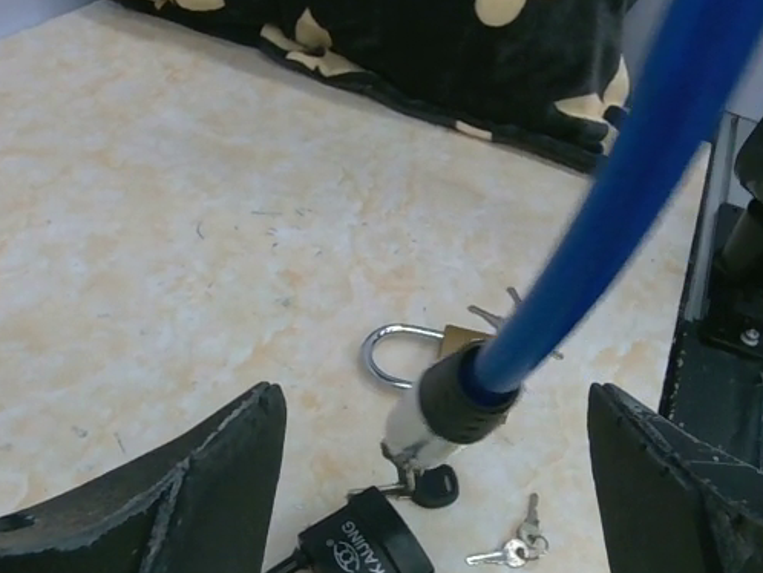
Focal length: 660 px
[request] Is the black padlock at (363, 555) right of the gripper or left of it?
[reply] Left.
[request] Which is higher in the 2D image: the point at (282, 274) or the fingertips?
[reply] The point at (282, 274).
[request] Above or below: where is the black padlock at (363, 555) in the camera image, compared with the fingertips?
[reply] Below.
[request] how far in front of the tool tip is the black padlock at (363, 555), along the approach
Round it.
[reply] 0.04 meters.
